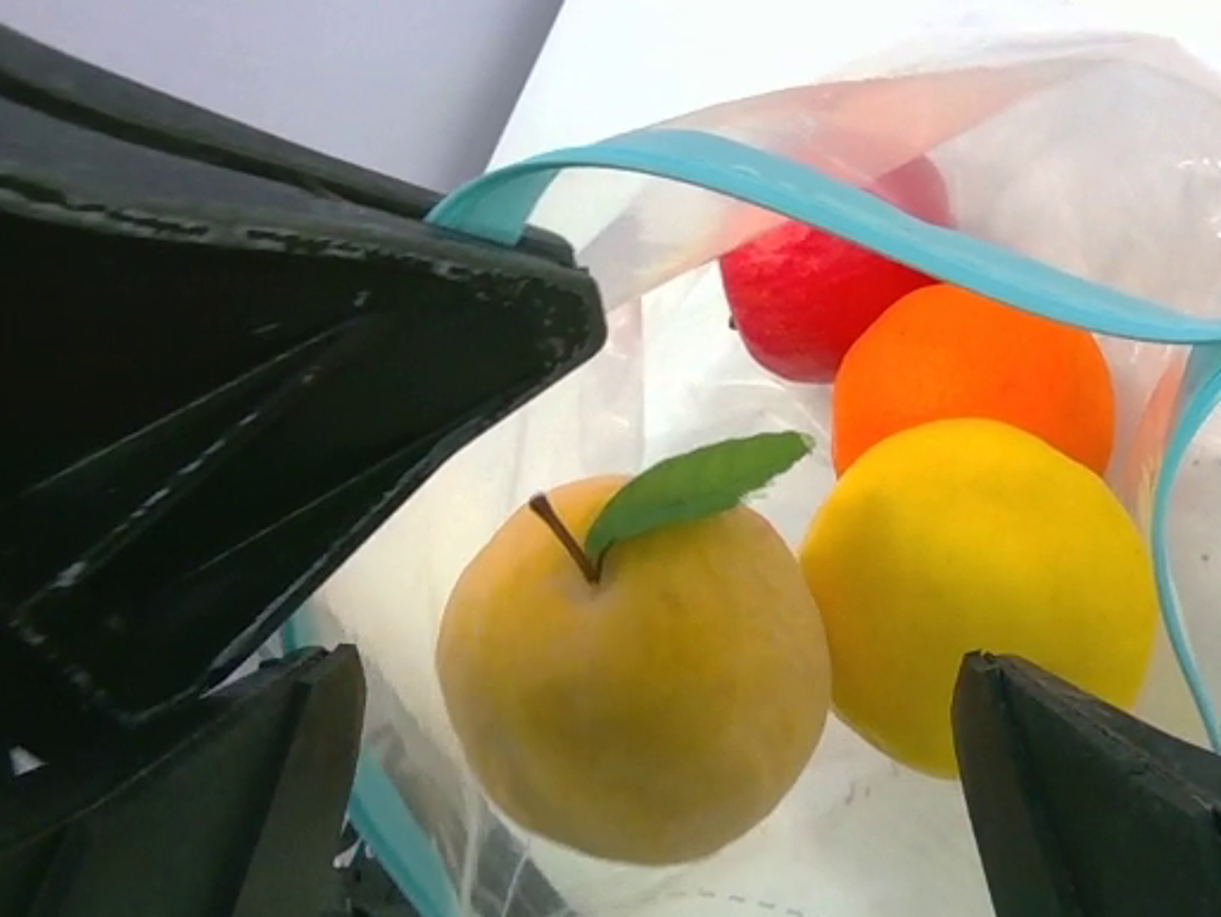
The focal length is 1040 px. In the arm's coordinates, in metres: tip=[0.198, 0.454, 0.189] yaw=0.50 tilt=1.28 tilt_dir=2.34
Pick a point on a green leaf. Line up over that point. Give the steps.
Green leaf: pixel (709, 478)
Where the gripper would land: (655, 668)
Offset right in the image ~ -0.013 m (measured in the arm's xy plane; from this camera angle, the point appears right of the landing spot)
Offset up in the image ~ 0.041 m
Image right, in the arm's axes = (cos(yaw), sin(yaw)) = (cos(0.50), sin(0.50)) = (0.878, 0.479)
Image up, in the arm's axes = (-sin(yaw), cos(yaw)) = (-0.479, 0.878)
Move = offset right * image right + offset up * image up = -0.013 * (0.878, 0.479) + 0.041 * (-0.479, 0.878) = (-0.031, 0.030) m
New position = tip + move = (0.198, 0.454) + (-0.031, 0.030) = (0.167, 0.484) m
Distance to move = sqrt((-0.031)**2 + 0.030**2) = 0.043 m
Already lined up (within 0.02 m)? 0.043 >= 0.02, so no
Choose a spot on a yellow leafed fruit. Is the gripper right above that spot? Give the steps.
Yellow leafed fruit: pixel (630, 685)
Where the gripper would land: (655, 668)
Offset right in the image ~ -0.026 m
Offset up in the image ~ 0.004 m
Image right, in the arm's axes = (cos(yaw), sin(yaw)) = (cos(0.50), sin(0.50)) = (0.878, 0.479)
Image up, in the arm's axes = (-sin(yaw), cos(yaw)) = (-0.479, 0.878)
Move = offset right * image right + offset up * image up = -0.026 * (0.878, 0.479) + 0.004 * (-0.479, 0.878) = (-0.025, -0.009) m
New position = tip + move = (0.198, 0.454) + (-0.025, -0.009) = (0.173, 0.445) m
Distance to move = sqrt((-0.025)**2 + (-0.009)**2) = 0.027 m
Lined up (within 0.02 m)? 0.027 >= 0.02, so no
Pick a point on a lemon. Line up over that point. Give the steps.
Lemon: pixel (975, 549)
Where the gripper would land: (655, 668)
Offset right in the image ~ 0.020 m
Offset up in the image ~ 0.030 m
Image right, in the arm's axes = (cos(yaw), sin(yaw)) = (cos(0.50), sin(0.50)) = (0.878, 0.479)
Image up, in the arm's axes = (-sin(yaw), cos(yaw)) = (-0.479, 0.878)
Move = offset right * image right + offset up * image up = 0.020 * (0.878, 0.479) + 0.030 * (-0.479, 0.878) = (0.003, 0.036) m
New position = tip + move = (0.198, 0.454) + (0.003, 0.036) = (0.201, 0.490) m
Distance to move = sqrt(0.003**2 + 0.036**2) = 0.036 m
Already lined up (within 0.02 m)? 0.036 >= 0.02, so no
